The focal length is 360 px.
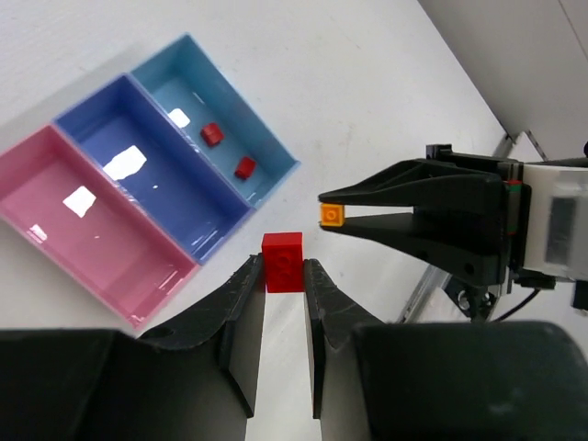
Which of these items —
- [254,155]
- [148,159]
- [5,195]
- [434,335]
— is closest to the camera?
[434,335]

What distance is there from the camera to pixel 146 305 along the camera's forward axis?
0.35m

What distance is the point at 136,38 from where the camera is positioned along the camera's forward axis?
382 mm

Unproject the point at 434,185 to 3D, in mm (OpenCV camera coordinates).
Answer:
(82, -24, 215)

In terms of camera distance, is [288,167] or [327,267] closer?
[288,167]

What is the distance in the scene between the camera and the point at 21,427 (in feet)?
0.09

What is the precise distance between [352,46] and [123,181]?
1.232 feet

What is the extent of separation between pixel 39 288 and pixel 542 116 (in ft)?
2.73

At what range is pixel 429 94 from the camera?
0.60 metres

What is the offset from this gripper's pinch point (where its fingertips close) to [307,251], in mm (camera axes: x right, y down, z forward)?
(19, 16, 308)

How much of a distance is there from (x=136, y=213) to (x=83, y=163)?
5.9cm

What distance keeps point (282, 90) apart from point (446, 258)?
1.082 feet

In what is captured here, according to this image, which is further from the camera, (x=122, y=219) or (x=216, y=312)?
(x=122, y=219)

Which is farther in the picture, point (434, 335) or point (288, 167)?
point (288, 167)

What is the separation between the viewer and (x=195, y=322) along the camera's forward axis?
0.267ft

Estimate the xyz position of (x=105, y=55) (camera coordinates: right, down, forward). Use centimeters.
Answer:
(-19.7, -17.5, 36.6)

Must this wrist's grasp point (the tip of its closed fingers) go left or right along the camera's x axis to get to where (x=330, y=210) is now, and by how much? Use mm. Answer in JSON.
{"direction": "right", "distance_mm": 30}

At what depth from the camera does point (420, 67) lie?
0.59 meters

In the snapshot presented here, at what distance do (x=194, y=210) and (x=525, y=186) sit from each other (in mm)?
309

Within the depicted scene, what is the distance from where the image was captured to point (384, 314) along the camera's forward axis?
0.51 meters

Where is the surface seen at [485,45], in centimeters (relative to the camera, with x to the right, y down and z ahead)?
(34.4, -32.8, 64.8)

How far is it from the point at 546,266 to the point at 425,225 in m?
0.08

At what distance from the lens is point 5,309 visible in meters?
0.31

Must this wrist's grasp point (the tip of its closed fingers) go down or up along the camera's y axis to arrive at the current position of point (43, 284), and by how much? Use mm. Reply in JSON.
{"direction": "down", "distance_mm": 37}

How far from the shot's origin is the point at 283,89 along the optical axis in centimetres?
46.3

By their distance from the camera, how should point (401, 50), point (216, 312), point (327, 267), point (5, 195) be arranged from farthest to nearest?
point (401, 50) > point (327, 267) > point (5, 195) > point (216, 312)

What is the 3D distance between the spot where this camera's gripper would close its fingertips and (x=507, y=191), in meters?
0.13
